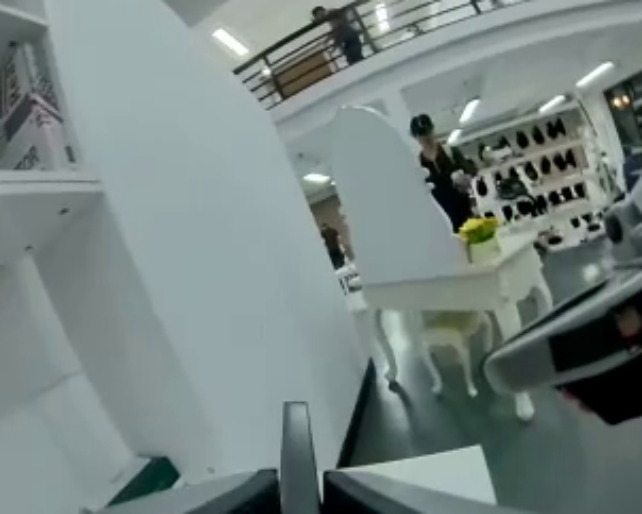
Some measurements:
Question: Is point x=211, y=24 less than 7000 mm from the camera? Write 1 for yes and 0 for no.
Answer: 1

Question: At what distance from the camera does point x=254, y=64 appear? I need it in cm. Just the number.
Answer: 421.4

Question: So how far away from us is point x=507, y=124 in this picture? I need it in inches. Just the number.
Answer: 160.4

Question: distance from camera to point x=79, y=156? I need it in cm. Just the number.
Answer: 38.8

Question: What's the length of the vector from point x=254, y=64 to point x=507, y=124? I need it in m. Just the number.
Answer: 3.522

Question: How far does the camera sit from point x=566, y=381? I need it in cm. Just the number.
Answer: 13.0

